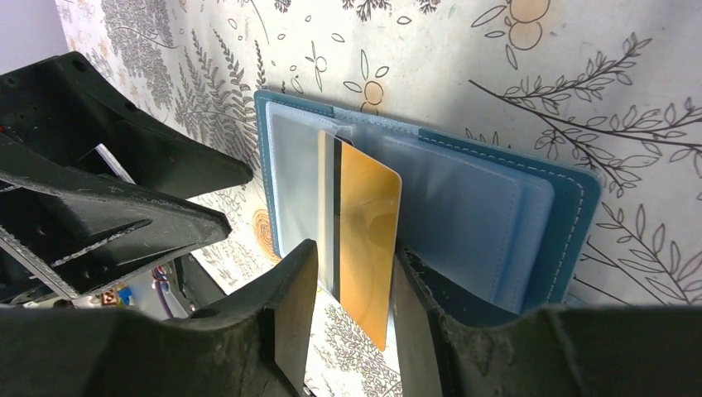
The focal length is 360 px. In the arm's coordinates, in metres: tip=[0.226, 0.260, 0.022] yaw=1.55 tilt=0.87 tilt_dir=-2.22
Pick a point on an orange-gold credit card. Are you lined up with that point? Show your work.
Orange-gold credit card: pixel (359, 184)
Where the gripper would land, going straight down: (355, 244)
Offset right in the picture ≈ 0.003 m
Offset up in the picture ≈ 0.028 m
Picture right, in the arm's axes = (cos(yaw), sin(yaw)) = (cos(1.55), sin(1.55)) = (0.021, 1.000)
Picture up, in the arm's axes = (-sin(yaw), cos(yaw)) = (-1.000, 0.021)
Move = offset right × picture right + offset up × picture up = 0.003 × (0.021, 1.000) + 0.028 × (-1.000, 0.021) = (-0.028, 0.004) m
New position = tip + move = (0.226, 0.260) + (-0.028, 0.004) = (0.198, 0.264) m
Length of the move = √((-0.028)² + 0.004²) = 0.028 m
Lined up (within 0.02 m)? 0.028 ≥ 0.02, so no
